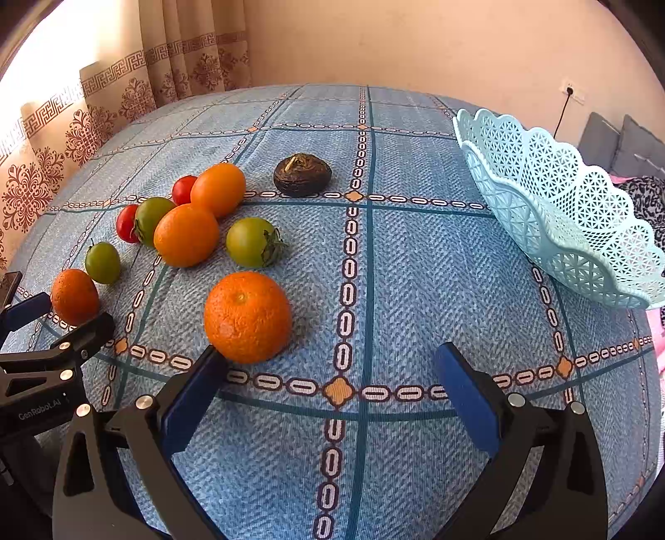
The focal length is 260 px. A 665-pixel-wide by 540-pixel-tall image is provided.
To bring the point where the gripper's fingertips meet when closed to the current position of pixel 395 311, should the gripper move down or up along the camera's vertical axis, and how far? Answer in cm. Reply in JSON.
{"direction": "up", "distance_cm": 1.8}

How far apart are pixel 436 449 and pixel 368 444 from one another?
0.100 feet

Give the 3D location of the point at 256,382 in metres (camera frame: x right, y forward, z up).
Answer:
(-0.033, 0.104, -0.048)

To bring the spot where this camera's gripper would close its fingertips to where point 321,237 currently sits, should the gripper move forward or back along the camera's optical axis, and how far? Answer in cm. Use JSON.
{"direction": "forward", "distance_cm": 2.3}

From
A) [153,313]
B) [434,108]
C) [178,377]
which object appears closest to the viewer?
[178,377]

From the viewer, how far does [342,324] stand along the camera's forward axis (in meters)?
0.121

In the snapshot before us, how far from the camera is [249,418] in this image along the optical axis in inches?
3.67

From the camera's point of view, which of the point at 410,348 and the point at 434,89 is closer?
the point at 410,348

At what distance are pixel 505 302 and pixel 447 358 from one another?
0.201ft

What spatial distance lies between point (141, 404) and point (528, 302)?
0.626 ft

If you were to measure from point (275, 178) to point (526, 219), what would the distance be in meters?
0.157

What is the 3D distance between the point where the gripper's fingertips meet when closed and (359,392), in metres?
0.033

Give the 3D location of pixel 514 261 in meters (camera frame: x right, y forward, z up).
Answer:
(0.121, 0.136, 0.008)

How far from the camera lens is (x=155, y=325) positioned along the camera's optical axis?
0.386 ft

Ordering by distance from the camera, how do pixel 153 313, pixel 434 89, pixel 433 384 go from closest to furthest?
pixel 433 384, pixel 153 313, pixel 434 89

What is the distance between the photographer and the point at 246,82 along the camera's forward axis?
0.851m

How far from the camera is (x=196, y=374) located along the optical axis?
7.9 centimetres

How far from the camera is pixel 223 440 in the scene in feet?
0.284

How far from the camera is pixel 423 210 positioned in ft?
0.547

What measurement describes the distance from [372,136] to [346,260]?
6.61 inches

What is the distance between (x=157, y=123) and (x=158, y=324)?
398 millimetres

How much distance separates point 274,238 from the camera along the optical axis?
0.429 feet

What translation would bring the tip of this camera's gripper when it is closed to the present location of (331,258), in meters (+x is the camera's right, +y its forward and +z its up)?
(0.000, 0.014, 0.045)

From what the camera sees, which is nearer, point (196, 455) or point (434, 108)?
point (196, 455)

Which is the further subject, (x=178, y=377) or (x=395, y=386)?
(x=395, y=386)

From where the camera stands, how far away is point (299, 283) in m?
0.135

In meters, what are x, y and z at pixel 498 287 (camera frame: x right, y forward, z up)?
(0.098, 0.125, -0.007)
